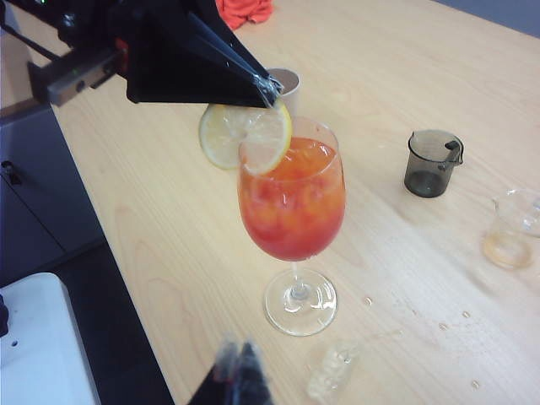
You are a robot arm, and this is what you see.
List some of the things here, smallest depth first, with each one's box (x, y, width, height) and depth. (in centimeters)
1. wine glass: [238, 117, 107, 219]; 23.4 cm
2. white plastic stool: [0, 273, 100, 132]; 39.2 cm
3. clear glass pitcher: [483, 189, 57, 79]; 41.0 cm
4. black plastic measuring cup: [404, 130, 60, 67]; 45.4 cm
5. dark gray cabinet: [0, 106, 103, 168]; 105.5 cm

